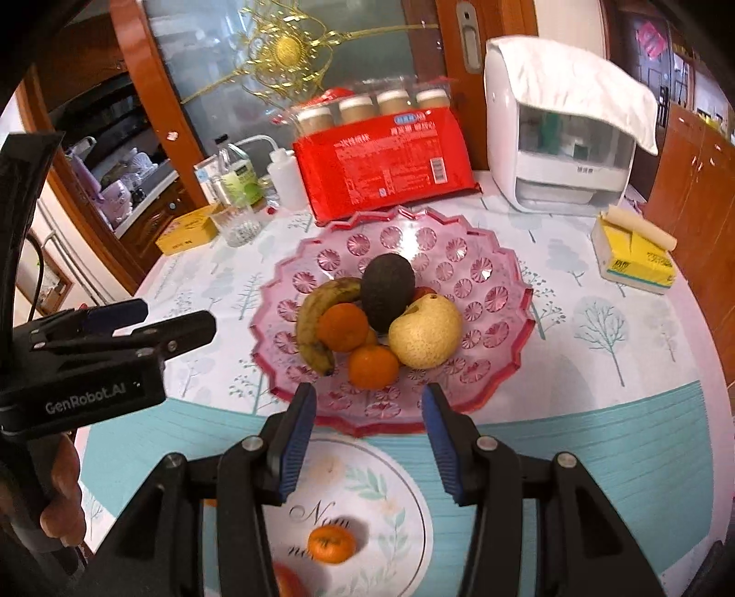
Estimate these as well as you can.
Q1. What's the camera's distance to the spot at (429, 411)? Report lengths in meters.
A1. Roughly 0.106 m

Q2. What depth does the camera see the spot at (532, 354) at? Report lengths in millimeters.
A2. Roughly 262 mm

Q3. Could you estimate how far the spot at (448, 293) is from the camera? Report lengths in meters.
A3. Roughly 0.315 m

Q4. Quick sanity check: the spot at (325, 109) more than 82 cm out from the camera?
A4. No

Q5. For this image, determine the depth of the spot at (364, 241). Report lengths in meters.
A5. Roughly 0.353 m

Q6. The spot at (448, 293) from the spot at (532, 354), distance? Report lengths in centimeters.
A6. Roughly 12.0 cm

